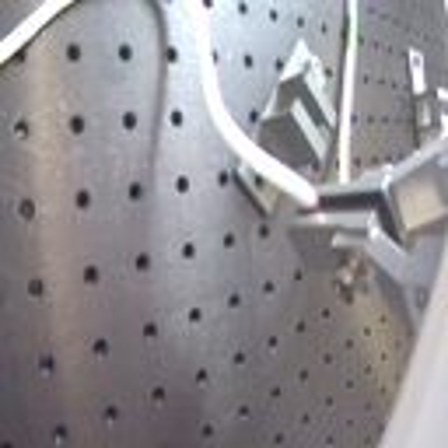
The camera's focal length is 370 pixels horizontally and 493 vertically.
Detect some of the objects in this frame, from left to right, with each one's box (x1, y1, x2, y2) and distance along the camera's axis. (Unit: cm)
gray metal bracket: [238, 38, 336, 214], 18.4 cm
gray metal bracket: [410, 49, 448, 147], 34.1 cm

